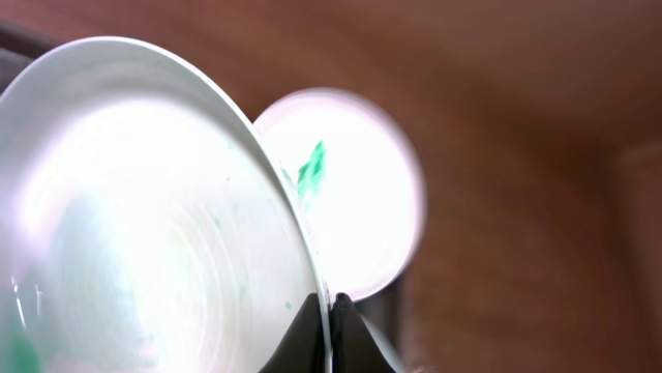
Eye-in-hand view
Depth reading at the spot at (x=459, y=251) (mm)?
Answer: approximately 393 millimeters
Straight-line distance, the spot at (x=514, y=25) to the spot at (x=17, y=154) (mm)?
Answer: approximately 566 millimeters
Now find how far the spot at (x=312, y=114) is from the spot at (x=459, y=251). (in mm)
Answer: approximately 237 millimeters
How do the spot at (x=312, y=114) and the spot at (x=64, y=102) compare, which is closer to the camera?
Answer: the spot at (x=64, y=102)
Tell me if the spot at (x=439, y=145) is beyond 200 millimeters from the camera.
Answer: yes
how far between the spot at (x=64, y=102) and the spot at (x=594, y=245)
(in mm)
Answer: approximately 708 millimeters
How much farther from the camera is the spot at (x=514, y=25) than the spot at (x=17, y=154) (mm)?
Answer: approximately 345 millimeters
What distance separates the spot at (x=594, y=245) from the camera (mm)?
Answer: approximately 557 millimeters
